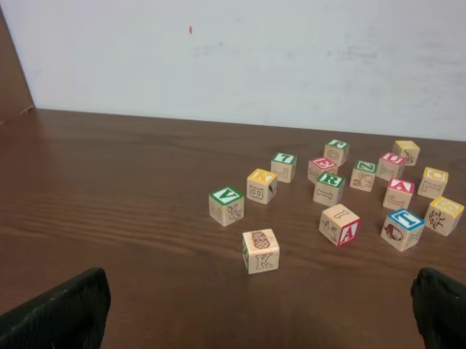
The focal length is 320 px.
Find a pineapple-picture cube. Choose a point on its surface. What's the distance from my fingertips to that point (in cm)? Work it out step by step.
Where the fingertips would meet: at (255, 286), depth ~ 9.5 cm
Pineapple-picture cube: at (261, 248), depth ~ 29.4 cm
Forward = object depth - fingertip depth = 29.4 - 9.5 = 19.9 cm
Right of the fingertips ~ 0.4 cm
Down from the fingertips ~ 3.5 cm
Total distance = sqrt(forward**2 + right**2 + down**2) = sqrt(19.9**2 + 0.4**2 + 3.5**2) = 20.2 cm
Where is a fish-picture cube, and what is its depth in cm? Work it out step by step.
Location: (404, 224)
Edge pixels: (393, 246), (411, 211)
Span in pixels = sqrt((411 - 393)**2 + (246 - 211)**2) = 39 px
True span ~ 4.3 cm
Distance from the camera = focal length * true span / span in pixels = 320 * 4.3 / 39 = 35.3 cm
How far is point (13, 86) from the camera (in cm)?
60.6
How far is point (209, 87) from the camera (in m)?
0.60
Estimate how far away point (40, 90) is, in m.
0.64
